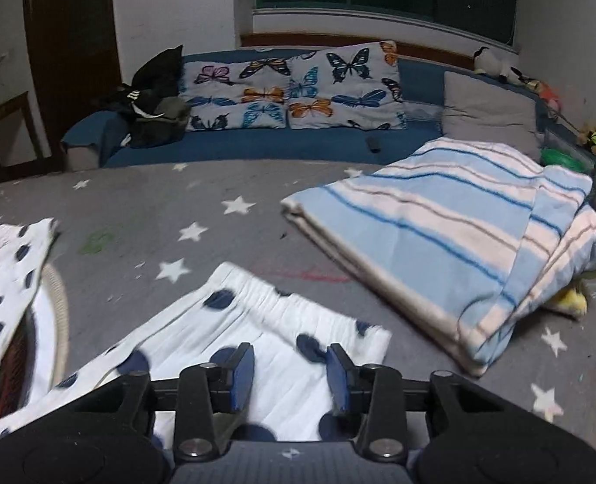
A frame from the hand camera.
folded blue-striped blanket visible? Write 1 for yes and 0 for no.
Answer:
1
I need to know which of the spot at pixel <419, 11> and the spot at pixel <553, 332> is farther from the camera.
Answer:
the spot at pixel <419, 11>
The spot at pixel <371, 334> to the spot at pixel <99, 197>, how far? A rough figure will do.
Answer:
0.32 meters
